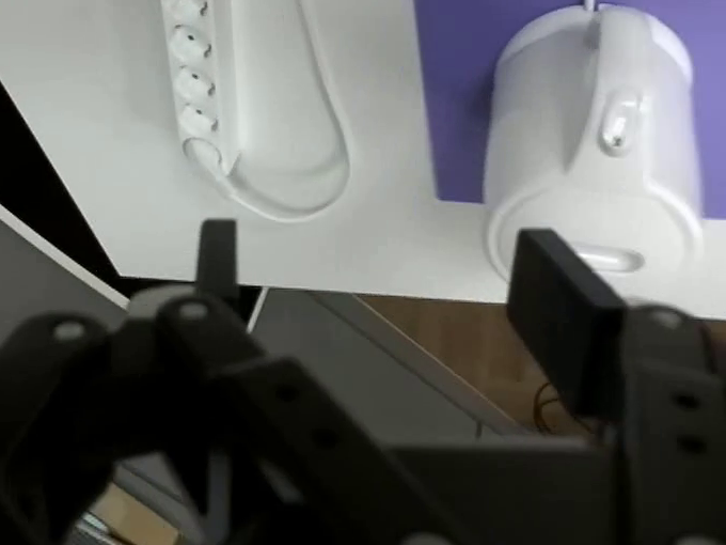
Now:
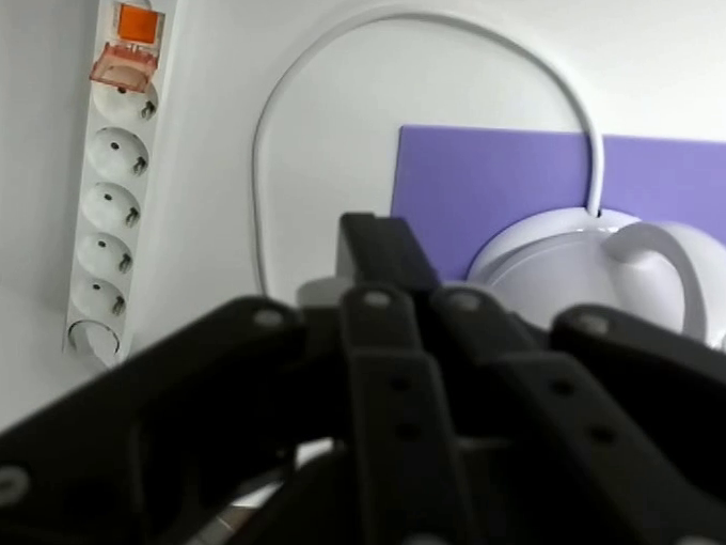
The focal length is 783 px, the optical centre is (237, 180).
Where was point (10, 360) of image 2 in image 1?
[156, 176]
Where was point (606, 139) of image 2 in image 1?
out of view
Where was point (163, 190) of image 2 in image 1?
[236, 27]
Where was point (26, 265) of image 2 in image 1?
[151, 99]
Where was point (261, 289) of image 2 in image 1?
[327, 103]
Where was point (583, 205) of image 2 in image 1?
[580, 3]
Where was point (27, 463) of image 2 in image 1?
on the gripper
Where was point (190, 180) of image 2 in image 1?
[254, 16]
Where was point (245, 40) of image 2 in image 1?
out of view
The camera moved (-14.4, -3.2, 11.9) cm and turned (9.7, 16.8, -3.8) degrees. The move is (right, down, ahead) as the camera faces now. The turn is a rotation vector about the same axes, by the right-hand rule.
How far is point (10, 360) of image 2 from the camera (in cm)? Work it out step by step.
Match in image 1: (156, 176)
Lens distortion: small
Without the rotation = (156, 176) rotated by (-9.7, -16.8, 3.8) degrees = (-98, 302)
Parallax in x = -98 − 10 = -108 px
Pixels from centre = -98 − 237 = -335 px
Depth = (focal length × move right − pixels from centre × move ahead) / parallax = (783 × (-14.4) − (-335) × 11.9) / (-108) = (-11275.2 − (-3986.5)) / (-108) = -7288.7 / (-108) = 67.5 cm
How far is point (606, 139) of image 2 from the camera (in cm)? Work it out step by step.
Match in image 1: out of view, so can't triangulate
Estimated depth ≈ 47.1 cm
